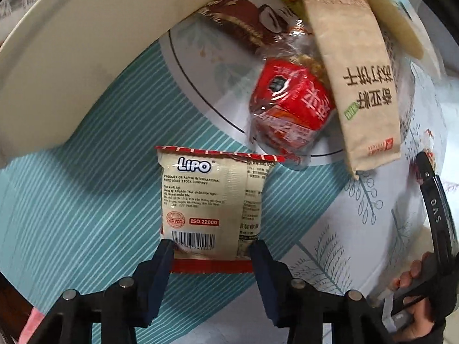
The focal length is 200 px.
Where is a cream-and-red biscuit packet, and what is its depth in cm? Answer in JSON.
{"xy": [211, 202], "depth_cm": 10.9}
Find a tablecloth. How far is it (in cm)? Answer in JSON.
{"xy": [65, 221], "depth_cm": 10.4}
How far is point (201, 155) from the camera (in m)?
0.10
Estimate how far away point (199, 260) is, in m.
0.12
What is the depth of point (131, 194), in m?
0.11
